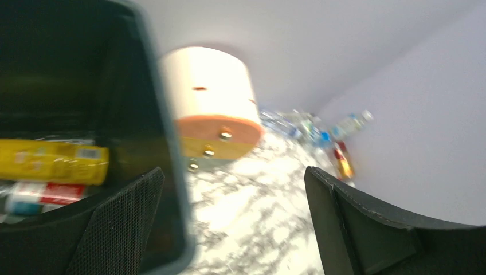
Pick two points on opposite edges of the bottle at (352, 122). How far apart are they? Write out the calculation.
Physical span ≈ 15.8 cm
Edge pixels: (333, 136), (369, 112)
Span in pixels = √((369 − 333)² + (136 − 112)²) = 43 px
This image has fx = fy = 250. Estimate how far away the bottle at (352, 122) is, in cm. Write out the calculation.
Distance from the camera = focal length × physical span / span in pixels = 250 × 15.8 / 43 = 91.9 cm
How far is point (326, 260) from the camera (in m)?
0.114
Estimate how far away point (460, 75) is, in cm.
71.3
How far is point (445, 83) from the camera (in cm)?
74.0
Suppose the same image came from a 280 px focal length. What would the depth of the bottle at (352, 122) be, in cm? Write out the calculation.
Distance from the camera = focal length × physical span / span in pixels = 280 × 15.8 / 43 = 102.9 cm
